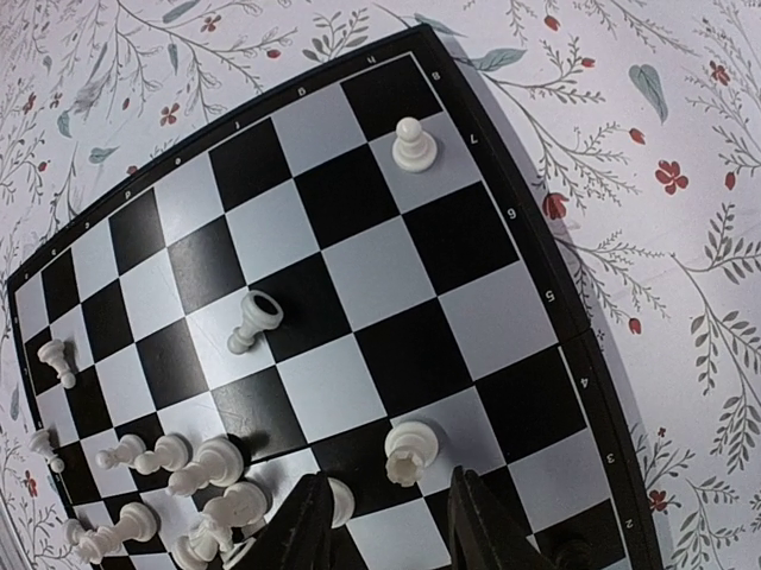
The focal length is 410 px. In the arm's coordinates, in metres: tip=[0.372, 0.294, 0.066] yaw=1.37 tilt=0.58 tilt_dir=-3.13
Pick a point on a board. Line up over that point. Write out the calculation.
Board: at (363, 270)
Spot straight below the gripper: (394, 472)
Error right in the picture ≈ -0.013 m
Error up in the picture ≈ 0.062 m
Picture right, in the arm's axes = (cos(yaw), sin(yaw)) = (cos(1.37), sin(1.37)) = (0.199, 0.980)
Picture up, in the arm's axes = (-sin(yaw), cos(yaw)) = (-0.980, 0.199)
Move = error right · picture right + error up · picture up = -0.013 · (0.199, 0.980) + 0.062 · (-0.980, 0.199) = (-0.063, 0.000) m
Goal = tip + move = (0.372, 0.294) + (-0.063, 0.000) = (0.309, 0.294) m
Distance to move = √((-0.063)² + 0.000²) = 0.063 m
Lined up before moving (within 0.02 m)? 0.063 ≥ 0.02, so no
